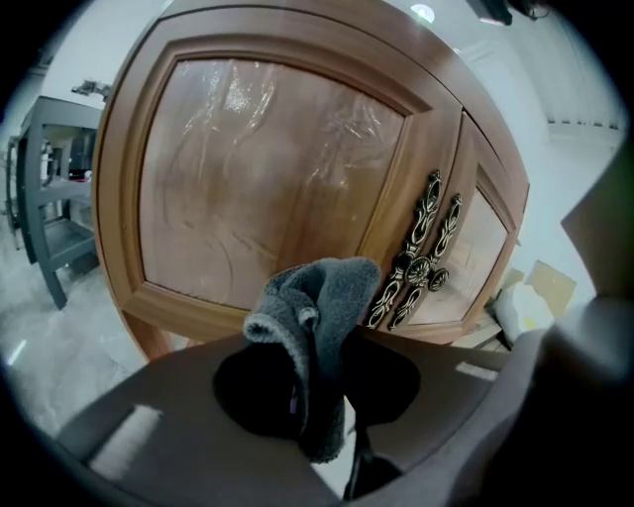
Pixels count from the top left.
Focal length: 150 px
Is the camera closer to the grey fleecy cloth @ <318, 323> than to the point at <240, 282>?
yes

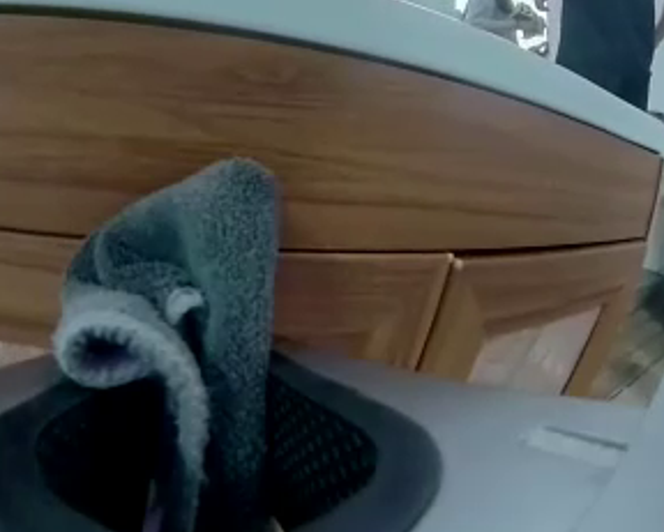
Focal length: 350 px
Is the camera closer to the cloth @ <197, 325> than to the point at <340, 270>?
yes

